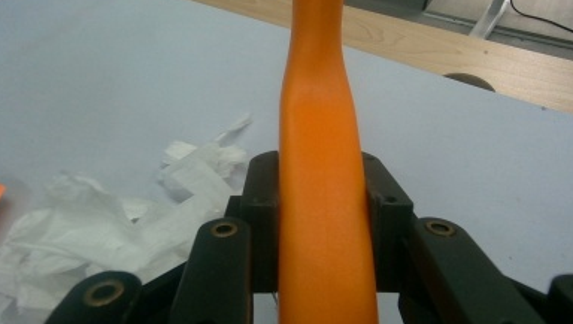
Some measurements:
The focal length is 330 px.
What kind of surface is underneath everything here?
A pale bluish-grey tabletop
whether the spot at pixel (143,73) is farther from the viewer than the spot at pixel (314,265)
yes
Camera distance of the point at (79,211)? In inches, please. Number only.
6.3
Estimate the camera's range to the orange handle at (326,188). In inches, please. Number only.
3.3
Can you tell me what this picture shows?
A black gripper holds a smooth orange object, possibly a handle, above a pale surface with crumpled white tissue lying to the left.
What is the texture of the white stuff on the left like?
It looks thin, crumpled and wrinkled, like used tissue paper.
